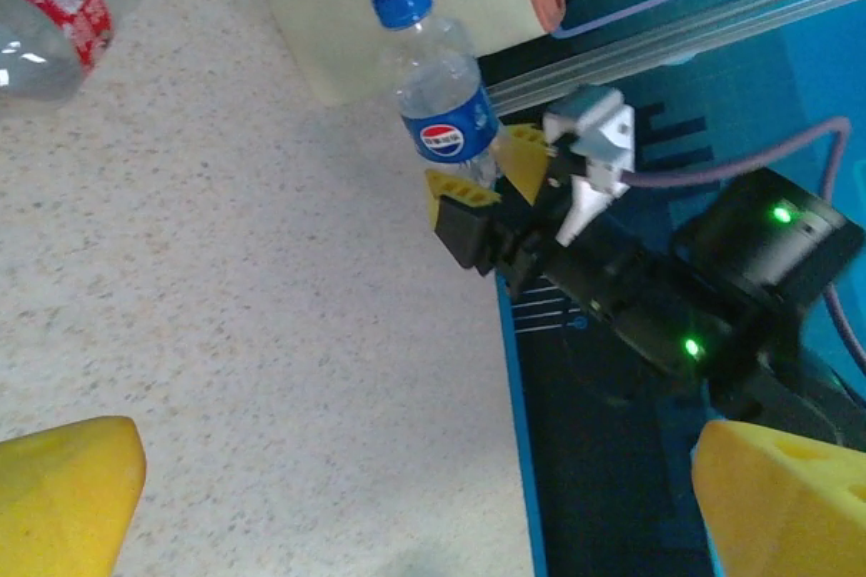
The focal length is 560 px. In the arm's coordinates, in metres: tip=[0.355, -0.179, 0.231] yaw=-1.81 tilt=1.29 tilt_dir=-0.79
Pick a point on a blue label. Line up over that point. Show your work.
Blue label: at (455, 129)
Going straight down, the gripper lands: left of the image
Offset right in the image ≈ 0.157 m
Offset up in the image ≈ 0.208 m
Image right, in the arm's axes = (cos(yaw), sin(yaw)) = (cos(-1.81), sin(-1.81)) = (-0.237, -0.972)
Image up, in the arm's axes = (-sin(yaw), cos(yaw)) = (0.972, -0.237)
Move = offset right * image right + offset up * image up = 0.157 * (-0.237, -0.972) + 0.208 * (0.972, -0.237) = (0.165, -0.202) m
Goal = tip + move = (0.355, -0.179) + (0.165, -0.202) = (0.520, -0.381) m
Distance to move = sqrt(0.165^2 + (-0.202)^2) = 0.261 m
Lined up before the move (within 0.02 m)? 0.261 >= 0.02, so no
